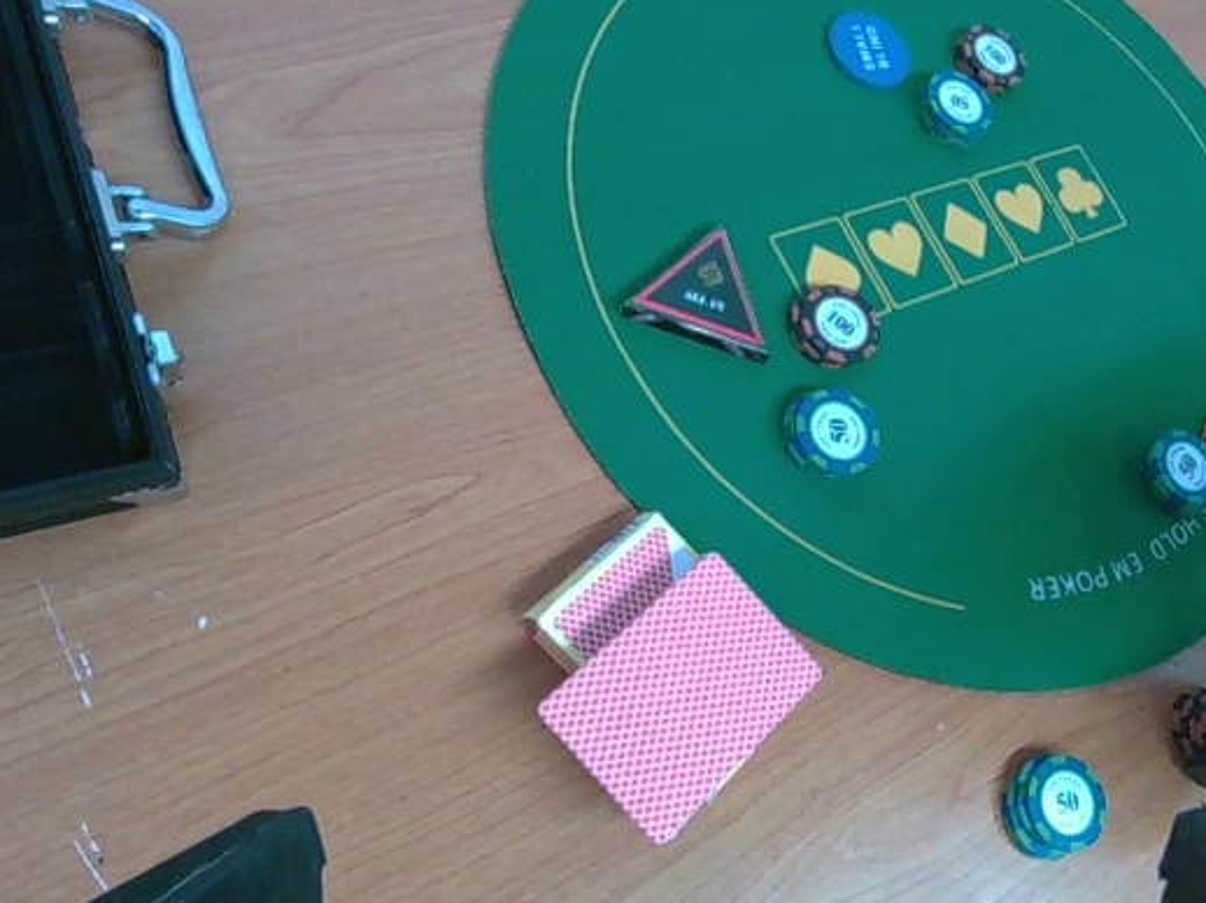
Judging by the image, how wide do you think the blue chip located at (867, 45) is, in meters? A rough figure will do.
The blue chip located at (867, 45): about 0.05 m.
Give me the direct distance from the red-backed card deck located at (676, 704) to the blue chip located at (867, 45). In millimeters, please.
About 375 mm, straight-line.
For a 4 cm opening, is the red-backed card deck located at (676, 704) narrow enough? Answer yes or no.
no
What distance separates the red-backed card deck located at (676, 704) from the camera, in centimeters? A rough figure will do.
Depth: 32 cm.
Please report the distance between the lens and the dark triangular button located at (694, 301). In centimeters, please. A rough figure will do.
Roughly 40 cm from the viewpoint.
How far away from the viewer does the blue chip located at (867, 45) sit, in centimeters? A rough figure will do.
49 cm or so.
